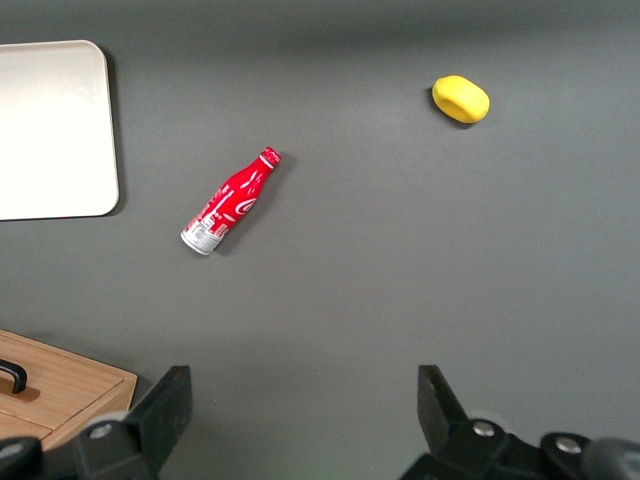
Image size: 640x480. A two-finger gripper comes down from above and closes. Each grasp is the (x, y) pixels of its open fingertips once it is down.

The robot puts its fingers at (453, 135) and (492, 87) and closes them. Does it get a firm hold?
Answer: Yes

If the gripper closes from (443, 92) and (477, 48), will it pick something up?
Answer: No

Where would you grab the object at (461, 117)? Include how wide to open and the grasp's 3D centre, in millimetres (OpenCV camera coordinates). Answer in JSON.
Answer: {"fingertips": [[441, 122], [474, 78]], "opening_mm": 77, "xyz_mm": [195, -205, 561]}

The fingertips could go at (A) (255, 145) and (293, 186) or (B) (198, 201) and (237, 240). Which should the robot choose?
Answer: B

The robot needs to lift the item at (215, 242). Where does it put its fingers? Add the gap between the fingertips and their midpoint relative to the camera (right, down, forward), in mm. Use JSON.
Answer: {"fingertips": [[218, 184], [253, 216]], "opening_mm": 72, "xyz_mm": [-134, -61, 584]}

